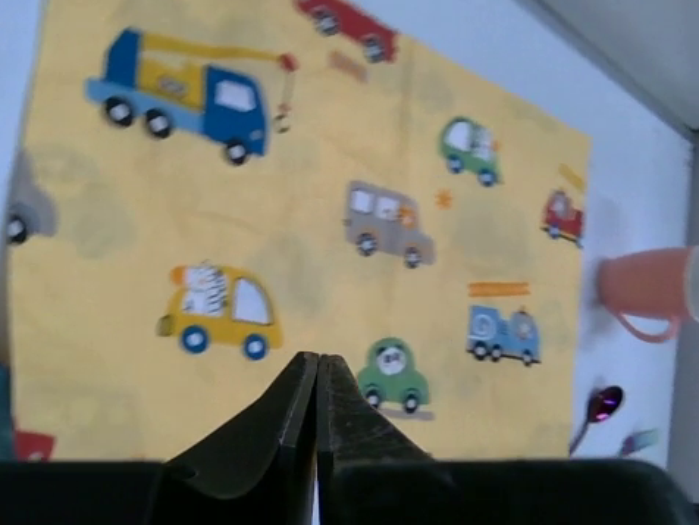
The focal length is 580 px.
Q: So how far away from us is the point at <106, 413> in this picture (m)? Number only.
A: 0.325
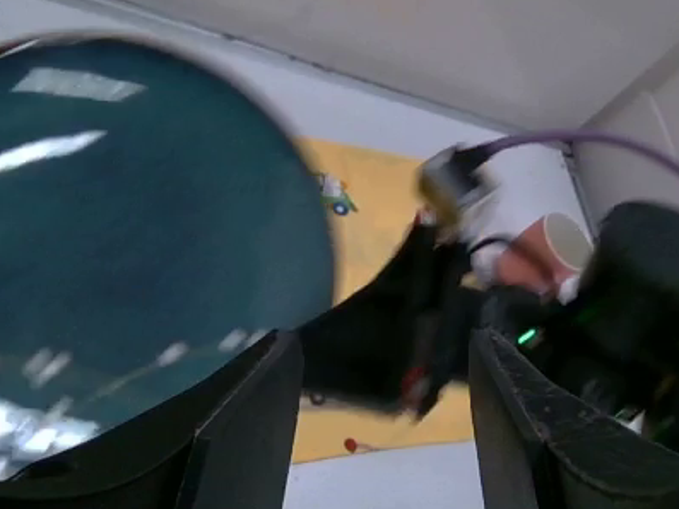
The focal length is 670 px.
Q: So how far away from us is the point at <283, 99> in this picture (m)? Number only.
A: 0.792
